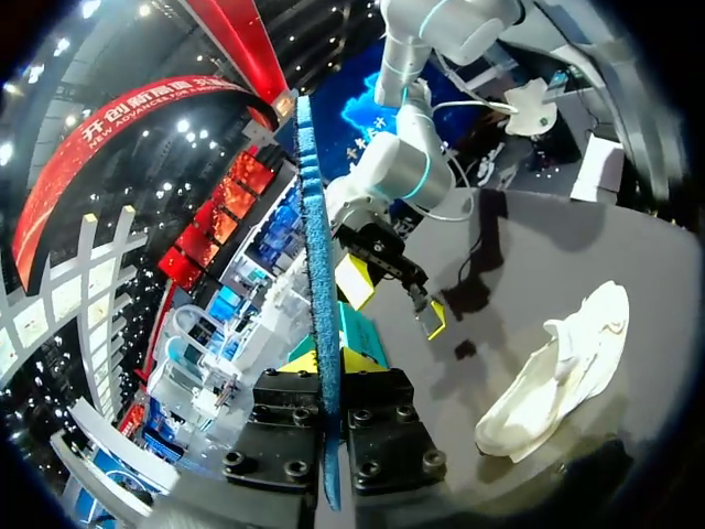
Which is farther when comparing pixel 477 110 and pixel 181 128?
pixel 181 128

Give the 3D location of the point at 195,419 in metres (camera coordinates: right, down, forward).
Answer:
(-3.927, 4.090, 4.152)

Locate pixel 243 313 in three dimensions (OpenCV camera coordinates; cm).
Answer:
(-296.1, 146.0, 629.9)

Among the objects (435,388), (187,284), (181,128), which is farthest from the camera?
(187,284)

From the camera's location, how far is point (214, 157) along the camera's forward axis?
550.6 cm

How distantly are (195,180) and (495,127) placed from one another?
729.3 centimetres

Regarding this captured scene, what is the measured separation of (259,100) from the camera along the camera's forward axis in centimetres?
485.0

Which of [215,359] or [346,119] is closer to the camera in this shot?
[346,119]

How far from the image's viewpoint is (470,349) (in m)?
0.386

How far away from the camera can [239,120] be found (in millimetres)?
5128

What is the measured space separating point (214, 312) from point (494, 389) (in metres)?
7.731

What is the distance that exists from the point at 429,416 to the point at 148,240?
7.841 m

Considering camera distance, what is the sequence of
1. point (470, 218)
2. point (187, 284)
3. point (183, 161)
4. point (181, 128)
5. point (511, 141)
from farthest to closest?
1. point (187, 284)
2. point (183, 161)
3. point (181, 128)
4. point (511, 141)
5. point (470, 218)

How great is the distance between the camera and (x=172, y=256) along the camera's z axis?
604.5cm

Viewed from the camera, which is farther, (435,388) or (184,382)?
(184,382)

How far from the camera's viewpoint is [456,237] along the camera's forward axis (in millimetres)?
662

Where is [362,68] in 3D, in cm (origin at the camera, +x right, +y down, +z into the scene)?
(18.5, -200.0, 177.2)

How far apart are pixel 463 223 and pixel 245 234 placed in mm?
6935

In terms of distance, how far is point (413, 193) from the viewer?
359 mm

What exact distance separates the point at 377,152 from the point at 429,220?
63.0cm

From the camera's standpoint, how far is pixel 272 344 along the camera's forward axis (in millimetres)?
4736

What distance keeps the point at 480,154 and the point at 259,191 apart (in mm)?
5903

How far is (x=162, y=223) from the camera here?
538.2 centimetres
